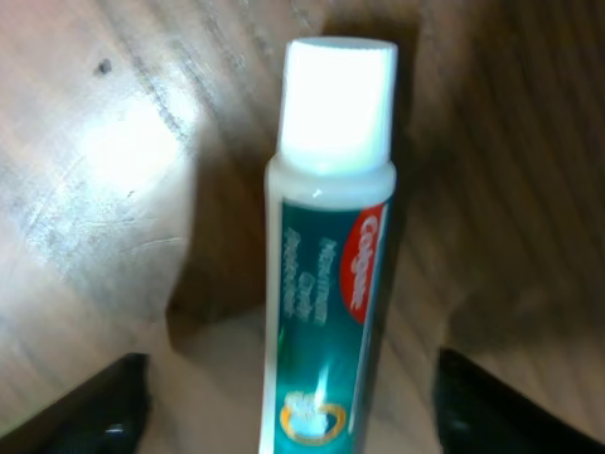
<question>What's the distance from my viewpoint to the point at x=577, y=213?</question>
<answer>8.6 cm.</answer>
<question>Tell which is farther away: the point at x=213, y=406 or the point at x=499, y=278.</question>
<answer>The point at x=213, y=406.</answer>
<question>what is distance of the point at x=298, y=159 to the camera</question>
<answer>6.5 cm.</answer>
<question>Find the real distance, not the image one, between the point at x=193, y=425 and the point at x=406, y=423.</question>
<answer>6.2 cm.</answer>
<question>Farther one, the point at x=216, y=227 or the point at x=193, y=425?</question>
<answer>The point at x=193, y=425.</answer>
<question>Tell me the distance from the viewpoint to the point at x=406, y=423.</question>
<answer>11.6 cm.</answer>
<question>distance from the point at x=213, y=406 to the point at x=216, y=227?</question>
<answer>5.8 cm.</answer>
